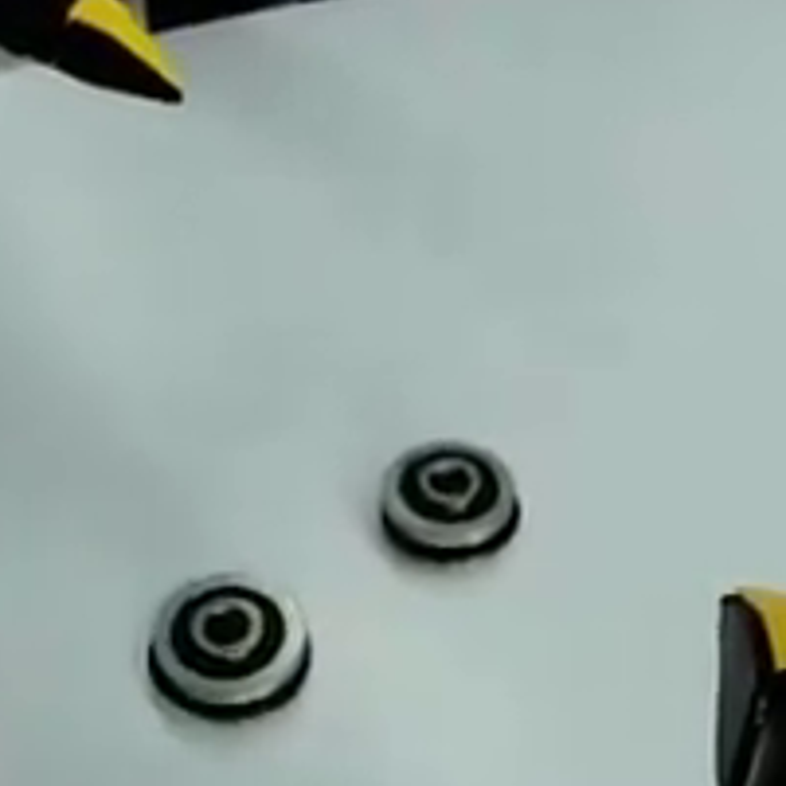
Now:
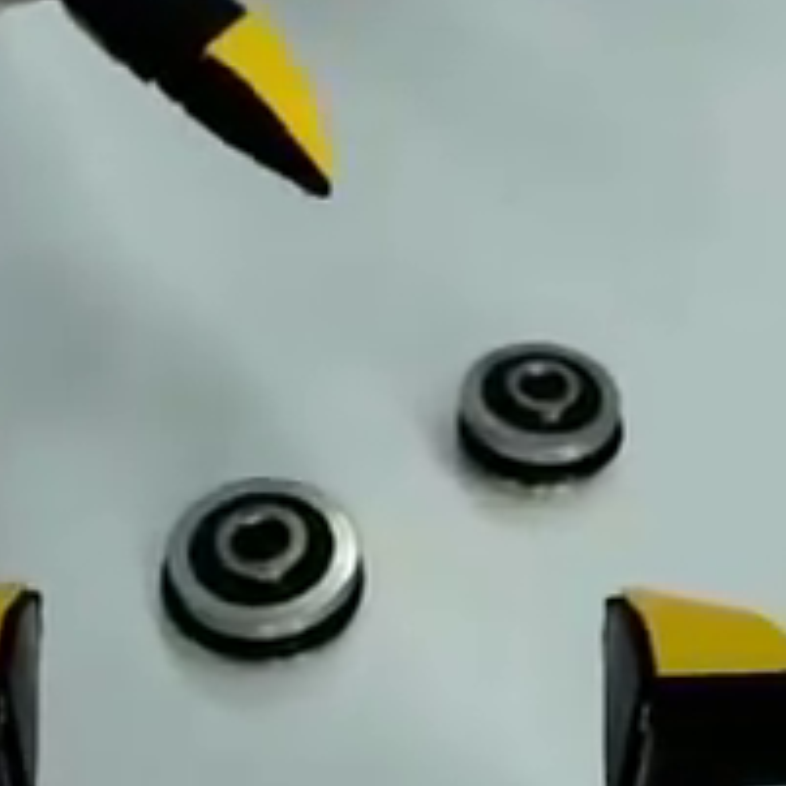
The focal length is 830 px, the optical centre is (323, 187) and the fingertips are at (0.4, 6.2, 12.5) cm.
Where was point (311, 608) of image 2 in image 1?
[271, 678]
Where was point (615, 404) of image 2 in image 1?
[512, 491]
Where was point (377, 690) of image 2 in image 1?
[328, 747]
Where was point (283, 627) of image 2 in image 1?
[250, 695]
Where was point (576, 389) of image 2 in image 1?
[478, 482]
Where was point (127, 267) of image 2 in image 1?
[78, 365]
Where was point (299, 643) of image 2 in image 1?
[263, 705]
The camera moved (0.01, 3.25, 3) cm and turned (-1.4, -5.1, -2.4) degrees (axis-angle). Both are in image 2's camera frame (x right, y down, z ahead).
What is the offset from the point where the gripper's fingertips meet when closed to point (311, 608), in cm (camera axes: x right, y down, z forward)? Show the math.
Same point in image 1: (271, 678)
Lens distortion: too large to triangulate
Depth ≈ 15.2 cm
Right of the camera ≈ -0.2 cm
Down from the camera ≈ 8.5 cm
From the fingertips = (right, down, depth) - fingertips = (-0.2, 8.5, 15.2) - (0.4, 6.2, 12.5) = (-0.6, 2.3, 2.7) cm
Between the fingers? no
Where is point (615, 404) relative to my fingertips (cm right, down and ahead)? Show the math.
Same point in image 1: (512, 491)
Lens distortion: too large to triangulate
Depth ≈ 20.0 cm
Right of the camera ≈ 7.6 cm
Down from the camera ≈ 5.6 cm
From the fingertips = (right, down, depth) - fingertips = (7.6, 5.6, 20.0) - (0.4, 6.2, 12.5) = (7.2, -0.6, 7.5) cm
Between the fingers? no
